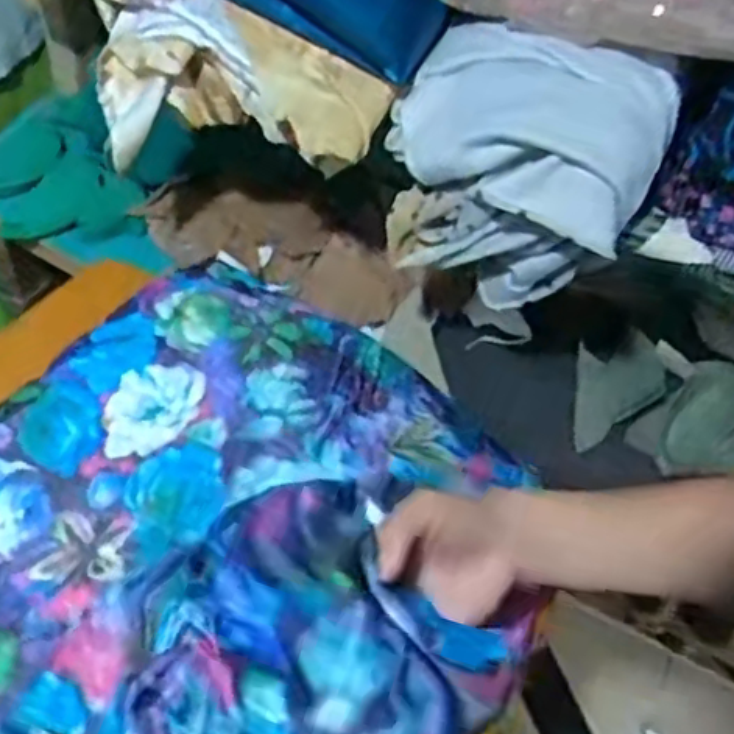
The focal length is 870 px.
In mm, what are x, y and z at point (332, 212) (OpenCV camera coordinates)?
(-39, -175, 977)

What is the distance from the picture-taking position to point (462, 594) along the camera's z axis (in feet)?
1.56

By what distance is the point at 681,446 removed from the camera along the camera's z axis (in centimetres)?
81.5

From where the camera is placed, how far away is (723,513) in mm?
456

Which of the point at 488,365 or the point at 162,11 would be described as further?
the point at 488,365

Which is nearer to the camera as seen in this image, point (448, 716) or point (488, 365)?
point (448, 716)

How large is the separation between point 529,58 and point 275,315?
26.4 cm

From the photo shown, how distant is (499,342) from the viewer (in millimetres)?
867

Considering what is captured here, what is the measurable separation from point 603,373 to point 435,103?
1.251 ft

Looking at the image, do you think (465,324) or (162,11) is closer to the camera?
(162,11)

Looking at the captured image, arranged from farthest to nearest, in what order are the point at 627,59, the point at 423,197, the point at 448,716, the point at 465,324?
1. the point at 465,324
2. the point at 423,197
3. the point at 627,59
4. the point at 448,716

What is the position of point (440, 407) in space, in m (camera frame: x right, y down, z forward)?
(0.058, 0.032, 0.696)

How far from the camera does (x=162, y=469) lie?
60.9cm

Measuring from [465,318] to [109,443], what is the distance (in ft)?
1.27

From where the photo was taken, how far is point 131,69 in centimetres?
66.8

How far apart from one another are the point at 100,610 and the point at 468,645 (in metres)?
0.23

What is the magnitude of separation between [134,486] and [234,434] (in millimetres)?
78

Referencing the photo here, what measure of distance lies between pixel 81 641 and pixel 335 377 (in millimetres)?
258

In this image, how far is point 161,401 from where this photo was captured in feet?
2.08

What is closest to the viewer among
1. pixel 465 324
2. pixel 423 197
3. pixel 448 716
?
pixel 448 716

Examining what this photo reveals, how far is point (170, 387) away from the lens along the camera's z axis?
635mm

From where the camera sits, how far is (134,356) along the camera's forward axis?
645mm

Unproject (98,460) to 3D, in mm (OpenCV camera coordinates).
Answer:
(-190, 66, 613)
